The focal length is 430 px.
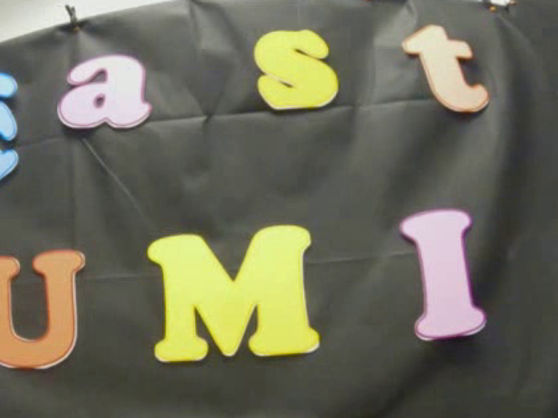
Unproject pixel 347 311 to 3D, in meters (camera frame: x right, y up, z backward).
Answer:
(0.148, -0.230, -0.851)

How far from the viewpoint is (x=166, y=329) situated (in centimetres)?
81.6

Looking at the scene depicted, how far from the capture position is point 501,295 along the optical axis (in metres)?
0.854

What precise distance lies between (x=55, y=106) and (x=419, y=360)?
1.082m

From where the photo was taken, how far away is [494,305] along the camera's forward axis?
847mm

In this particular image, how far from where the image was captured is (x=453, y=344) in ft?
2.702

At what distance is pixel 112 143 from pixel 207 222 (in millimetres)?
310

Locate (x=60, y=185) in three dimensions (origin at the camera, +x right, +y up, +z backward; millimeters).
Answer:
(-493, 77, -893)

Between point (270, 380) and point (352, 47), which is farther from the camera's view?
point (352, 47)

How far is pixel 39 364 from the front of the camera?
0.749 meters

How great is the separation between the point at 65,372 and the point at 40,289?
21.9cm

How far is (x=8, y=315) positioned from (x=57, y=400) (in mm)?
250

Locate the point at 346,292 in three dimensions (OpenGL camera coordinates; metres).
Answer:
(0.144, -0.190, -0.865)

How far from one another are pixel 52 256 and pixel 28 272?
0.072m

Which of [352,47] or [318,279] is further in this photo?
[352,47]

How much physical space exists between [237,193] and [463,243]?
1.690ft

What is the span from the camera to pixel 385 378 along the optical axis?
795 mm

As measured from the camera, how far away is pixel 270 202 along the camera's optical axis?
3.020ft

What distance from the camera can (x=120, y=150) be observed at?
36.32 inches

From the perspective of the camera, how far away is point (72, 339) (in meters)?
0.782

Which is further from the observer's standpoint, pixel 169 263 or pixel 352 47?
pixel 352 47
